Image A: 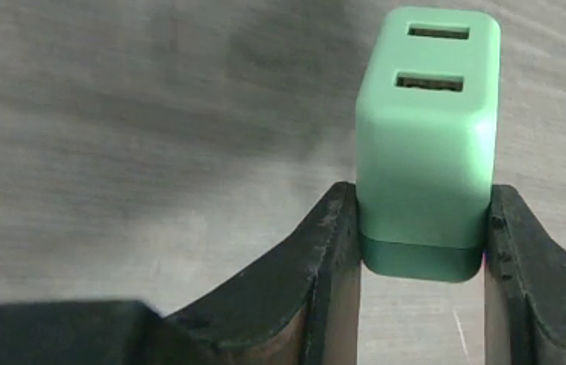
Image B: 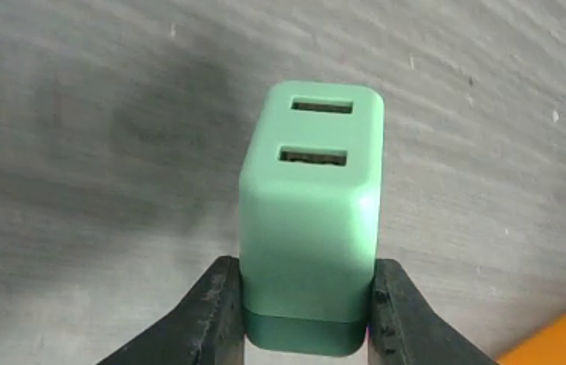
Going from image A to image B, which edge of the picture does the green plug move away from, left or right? right
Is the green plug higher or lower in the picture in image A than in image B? higher
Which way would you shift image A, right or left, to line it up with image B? left
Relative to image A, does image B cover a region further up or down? up
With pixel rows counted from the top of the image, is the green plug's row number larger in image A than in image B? no
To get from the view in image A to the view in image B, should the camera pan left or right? right
